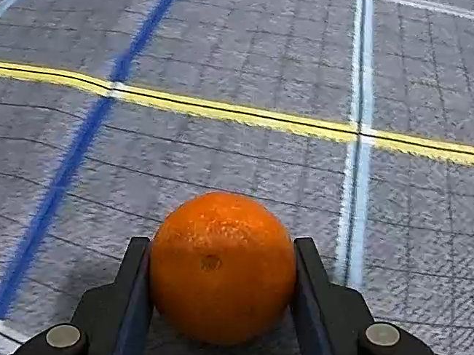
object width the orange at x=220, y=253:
3.4 cm
